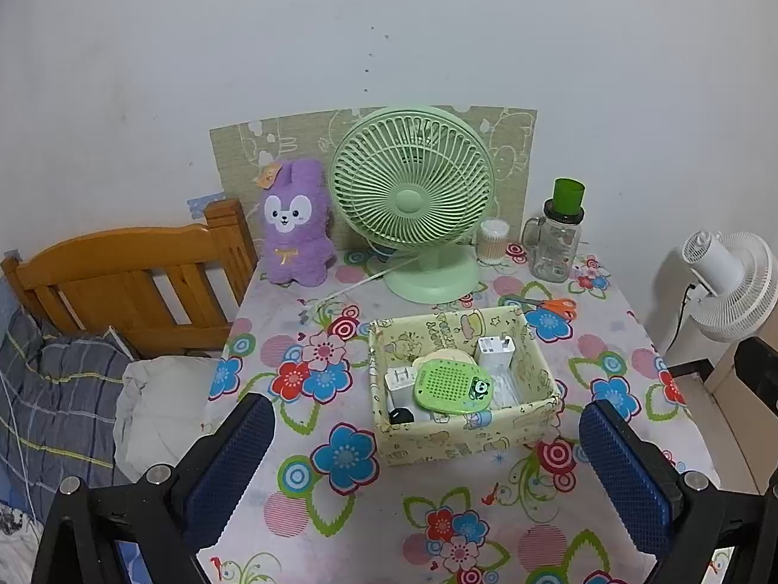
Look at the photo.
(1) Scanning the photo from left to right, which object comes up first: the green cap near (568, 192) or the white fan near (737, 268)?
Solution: the green cap
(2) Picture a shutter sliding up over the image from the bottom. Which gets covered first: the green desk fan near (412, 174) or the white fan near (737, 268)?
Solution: the white fan
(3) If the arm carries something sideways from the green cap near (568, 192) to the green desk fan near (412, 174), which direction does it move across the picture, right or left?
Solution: left
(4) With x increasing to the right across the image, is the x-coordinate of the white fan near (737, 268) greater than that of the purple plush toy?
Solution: yes
